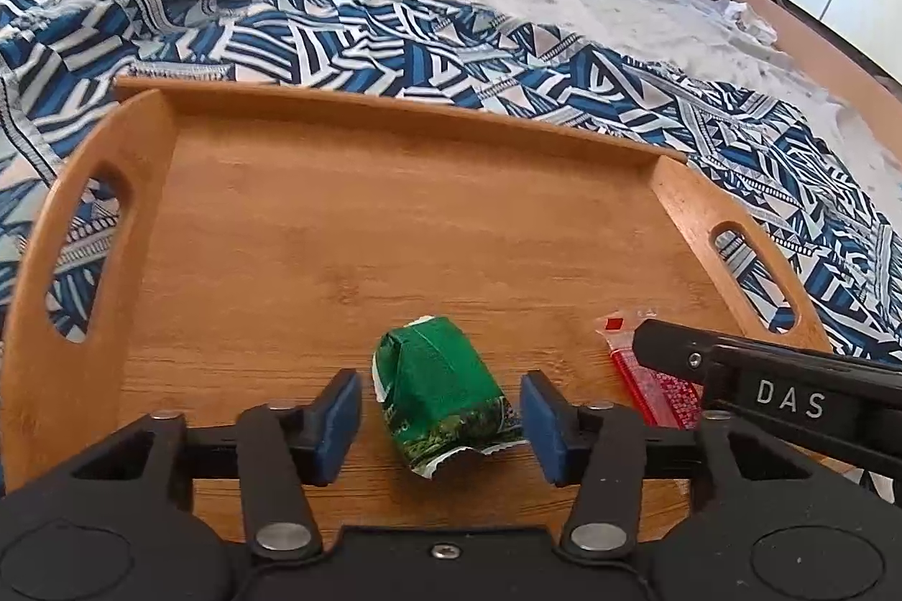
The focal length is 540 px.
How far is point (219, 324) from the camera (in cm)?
18.3
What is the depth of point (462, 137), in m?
0.310
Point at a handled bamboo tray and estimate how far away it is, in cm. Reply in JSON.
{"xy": [319, 230], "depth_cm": 23.1}
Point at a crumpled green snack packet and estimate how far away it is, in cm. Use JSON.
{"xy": [441, 399], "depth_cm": 14.5}
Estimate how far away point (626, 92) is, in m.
0.474
